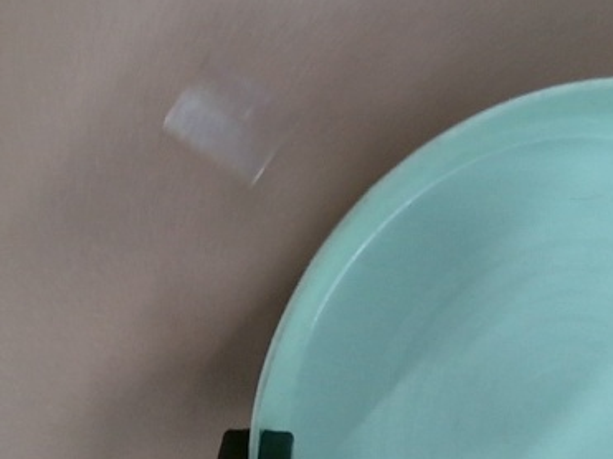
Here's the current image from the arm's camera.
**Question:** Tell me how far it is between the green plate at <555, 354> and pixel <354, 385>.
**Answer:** 63 millimeters

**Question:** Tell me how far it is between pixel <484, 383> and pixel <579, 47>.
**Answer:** 98 millimeters

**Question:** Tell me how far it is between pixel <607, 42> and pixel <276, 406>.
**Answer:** 130 millimeters

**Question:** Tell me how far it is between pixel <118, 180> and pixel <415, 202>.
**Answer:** 81 millimeters

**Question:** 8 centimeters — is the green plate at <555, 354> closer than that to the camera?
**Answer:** nope

